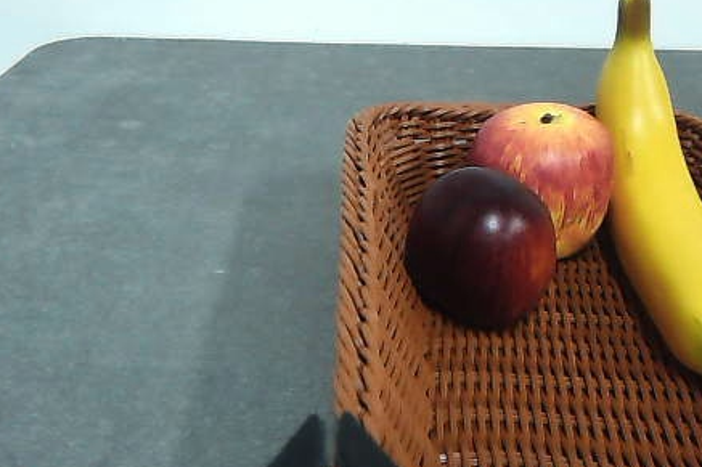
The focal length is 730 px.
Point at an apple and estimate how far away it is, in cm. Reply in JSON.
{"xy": [553, 146], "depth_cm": 33.4}
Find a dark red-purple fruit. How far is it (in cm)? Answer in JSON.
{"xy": [482, 235], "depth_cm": 29.2}
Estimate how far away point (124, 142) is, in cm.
50.3
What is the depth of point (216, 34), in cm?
69.7
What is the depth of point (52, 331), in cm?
32.9
